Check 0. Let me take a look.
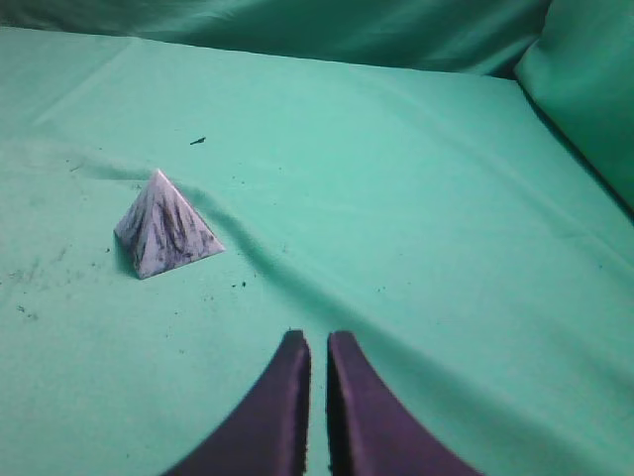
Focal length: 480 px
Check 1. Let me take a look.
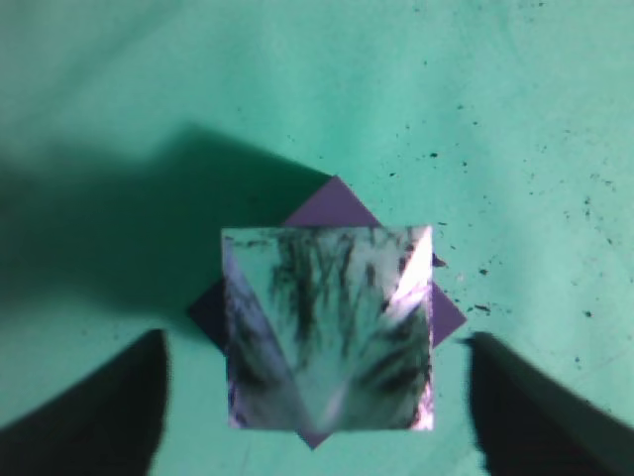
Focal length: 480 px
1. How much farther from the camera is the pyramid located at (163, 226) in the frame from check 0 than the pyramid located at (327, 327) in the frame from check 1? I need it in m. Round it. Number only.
0.20
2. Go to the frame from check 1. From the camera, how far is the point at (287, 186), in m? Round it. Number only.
0.21
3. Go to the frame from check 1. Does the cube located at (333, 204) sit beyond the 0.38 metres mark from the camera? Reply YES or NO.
NO
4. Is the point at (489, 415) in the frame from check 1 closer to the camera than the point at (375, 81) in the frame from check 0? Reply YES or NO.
YES
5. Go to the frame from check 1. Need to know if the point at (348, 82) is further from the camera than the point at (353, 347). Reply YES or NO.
YES
